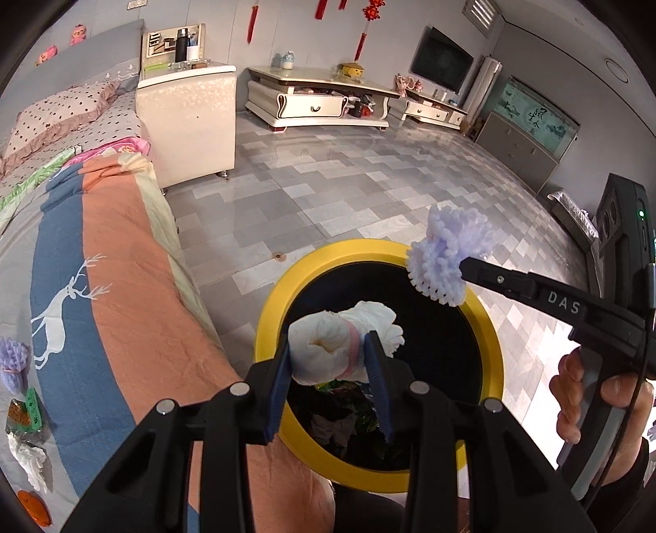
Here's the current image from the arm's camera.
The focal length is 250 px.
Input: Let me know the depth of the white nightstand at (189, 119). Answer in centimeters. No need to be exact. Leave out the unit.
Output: 81
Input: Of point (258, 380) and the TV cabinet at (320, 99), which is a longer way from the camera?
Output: TV cabinet at (320, 99)
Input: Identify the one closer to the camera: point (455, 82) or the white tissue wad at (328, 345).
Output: white tissue wad at (328, 345)
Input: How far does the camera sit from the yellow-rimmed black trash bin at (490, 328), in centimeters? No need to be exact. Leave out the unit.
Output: 26
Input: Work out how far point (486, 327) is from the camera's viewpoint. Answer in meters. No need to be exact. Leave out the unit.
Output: 0.26
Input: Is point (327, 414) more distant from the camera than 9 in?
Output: yes
